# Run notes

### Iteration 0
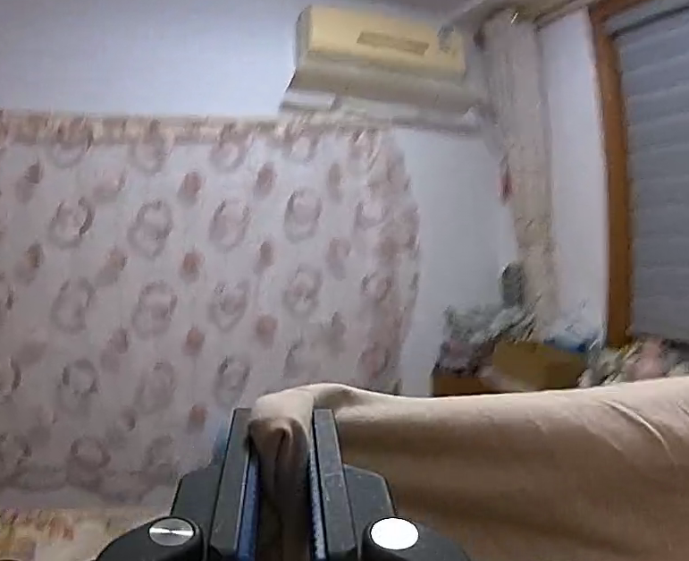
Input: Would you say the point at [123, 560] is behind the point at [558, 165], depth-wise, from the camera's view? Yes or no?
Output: no

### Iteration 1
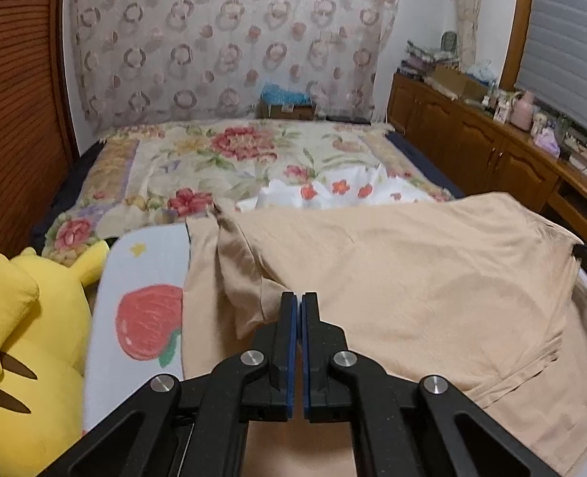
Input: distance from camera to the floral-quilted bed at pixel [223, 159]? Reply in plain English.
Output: The camera sees the floral-quilted bed at pixel [223, 159] at a depth of 93 centimetres.

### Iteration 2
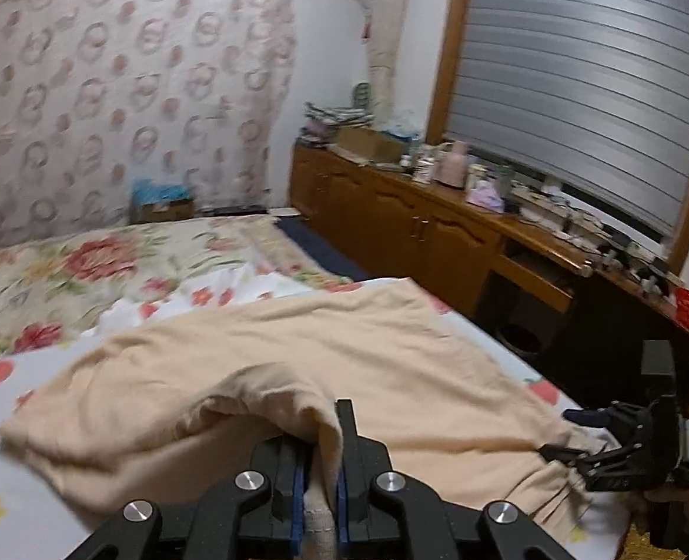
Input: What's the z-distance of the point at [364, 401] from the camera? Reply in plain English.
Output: From the lens, the point at [364, 401] is about 31 centimetres away.
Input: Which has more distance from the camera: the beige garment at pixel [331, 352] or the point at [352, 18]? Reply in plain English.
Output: When the point at [352, 18] and the beige garment at pixel [331, 352] are compared by camera distance, the farther is the point at [352, 18].
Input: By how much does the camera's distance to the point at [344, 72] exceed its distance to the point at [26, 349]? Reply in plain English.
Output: How much farther the point at [344, 72] is than the point at [26, 349] from the camera: 156 centimetres.
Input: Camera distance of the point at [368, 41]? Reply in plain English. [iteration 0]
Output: Looking through the camera, the point at [368, 41] is about 215 centimetres away.
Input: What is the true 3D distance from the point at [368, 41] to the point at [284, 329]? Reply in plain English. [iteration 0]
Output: The point at [368, 41] and the point at [284, 329] sit about 123 centimetres from each other.

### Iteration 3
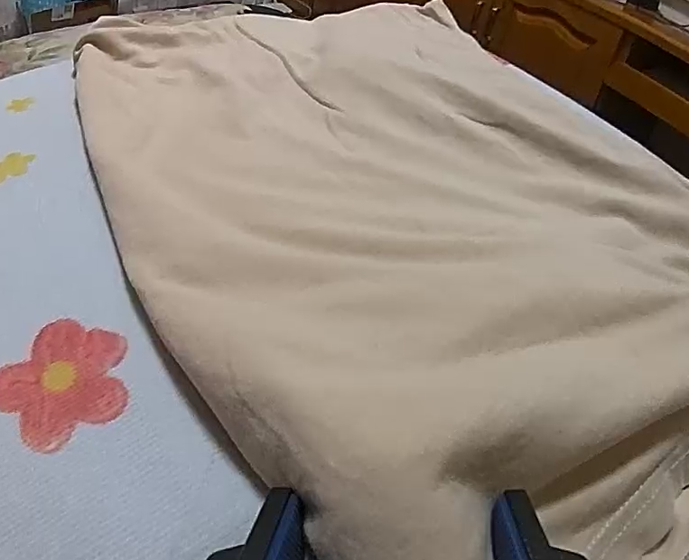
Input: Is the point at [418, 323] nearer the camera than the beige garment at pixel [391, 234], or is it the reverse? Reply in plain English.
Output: The point at [418, 323] and the beige garment at pixel [391, 234] differ in depth, and the closer of them is the point at [418, 323].
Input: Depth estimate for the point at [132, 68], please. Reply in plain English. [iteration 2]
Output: The z-distance from the camera to the point at [132, 68] is 137 centimetres.
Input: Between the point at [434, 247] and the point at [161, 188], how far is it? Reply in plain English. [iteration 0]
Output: The distance separating the point at [161, 188] and the point at [434, 247] is roughly 120 centimetres.
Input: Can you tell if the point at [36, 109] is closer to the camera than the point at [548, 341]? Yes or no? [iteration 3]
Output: no
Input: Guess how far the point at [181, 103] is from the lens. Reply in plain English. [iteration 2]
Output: The point at [181, 103] sits 162 centimetres from the camera.
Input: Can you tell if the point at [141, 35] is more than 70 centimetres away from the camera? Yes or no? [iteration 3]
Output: no
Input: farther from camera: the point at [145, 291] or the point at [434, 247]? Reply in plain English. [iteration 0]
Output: Of the point at [145, 291] and the point at [434, 247], the camera is farther from the point at [434, 247].
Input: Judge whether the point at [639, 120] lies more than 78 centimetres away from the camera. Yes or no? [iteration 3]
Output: yes
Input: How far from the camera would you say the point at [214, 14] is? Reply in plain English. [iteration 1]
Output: The picture puts the point at [214, 14] at a depth of 132 centimetres.
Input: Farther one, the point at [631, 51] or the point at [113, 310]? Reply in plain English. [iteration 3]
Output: Given the point at [631, 51] and the point at [113, 310], the farther one from the lens is the point at [631, 51].
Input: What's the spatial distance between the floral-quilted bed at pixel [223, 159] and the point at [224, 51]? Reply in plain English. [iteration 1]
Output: Measured in 3D, the distance from the floral-quilted bed at pixel [223, 159] to the point at [224, 51] is 108 centimetres.
